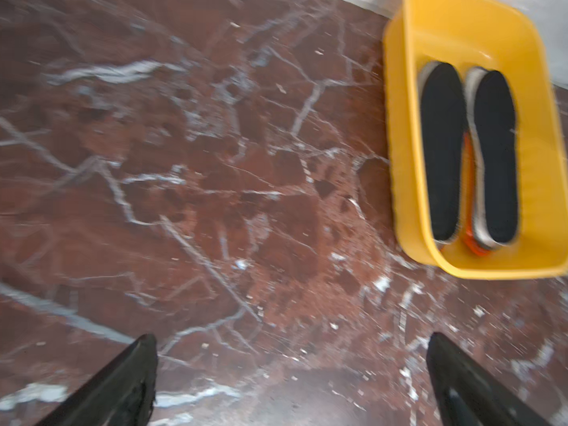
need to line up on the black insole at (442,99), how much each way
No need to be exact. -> Right: 20 cm, up: 3 cm
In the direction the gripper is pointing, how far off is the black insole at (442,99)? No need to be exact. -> 32 cm
